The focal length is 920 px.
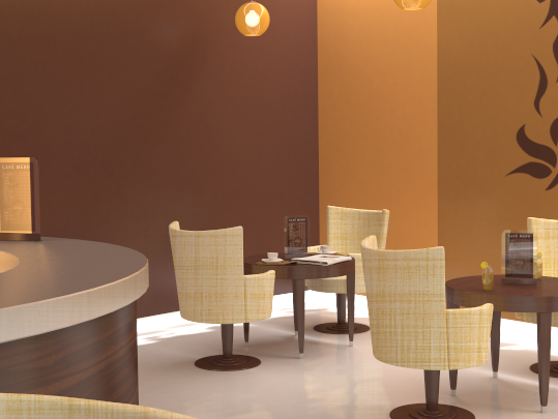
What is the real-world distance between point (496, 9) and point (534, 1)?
36 cm

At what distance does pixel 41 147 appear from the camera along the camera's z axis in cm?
696

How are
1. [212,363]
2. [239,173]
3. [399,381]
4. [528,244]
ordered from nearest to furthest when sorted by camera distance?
1. [528,244]
2. [399,381]
3. [212,363]
4. [239,173]

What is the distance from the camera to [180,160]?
26.4 feet

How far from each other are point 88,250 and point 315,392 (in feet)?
7.41

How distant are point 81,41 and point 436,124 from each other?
3112 millimetres

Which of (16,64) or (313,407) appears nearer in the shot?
(313,407)

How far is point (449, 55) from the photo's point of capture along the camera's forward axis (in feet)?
25.9

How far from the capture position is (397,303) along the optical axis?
494 centimetres

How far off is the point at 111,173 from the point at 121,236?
1.76ft

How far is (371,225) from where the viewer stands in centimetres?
792

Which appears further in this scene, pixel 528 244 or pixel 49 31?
pixel 49 31

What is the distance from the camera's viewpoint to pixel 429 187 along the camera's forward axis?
321 inches

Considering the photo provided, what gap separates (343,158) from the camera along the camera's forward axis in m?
8.96

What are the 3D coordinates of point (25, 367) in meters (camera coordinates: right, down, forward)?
(-0.77, 0.48, 2.76)

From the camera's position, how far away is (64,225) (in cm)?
716

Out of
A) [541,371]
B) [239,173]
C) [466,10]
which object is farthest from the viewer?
[239,173]

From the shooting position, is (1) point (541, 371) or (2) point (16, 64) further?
(2) point (16, 64)

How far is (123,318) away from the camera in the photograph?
3.35m

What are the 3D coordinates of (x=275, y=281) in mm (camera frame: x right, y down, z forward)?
(-31, 702, 8917)

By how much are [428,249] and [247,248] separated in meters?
4.00

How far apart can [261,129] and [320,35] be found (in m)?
1.19

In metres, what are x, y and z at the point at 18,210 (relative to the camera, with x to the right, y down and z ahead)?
(-1.30, 0.01, 4.52)
